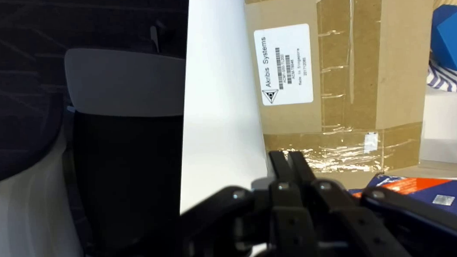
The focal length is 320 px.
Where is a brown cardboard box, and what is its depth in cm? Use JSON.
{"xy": [345, 119], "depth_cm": 32.1}
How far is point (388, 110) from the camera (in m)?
0.312
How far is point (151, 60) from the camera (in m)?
0.495
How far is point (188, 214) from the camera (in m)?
0.108
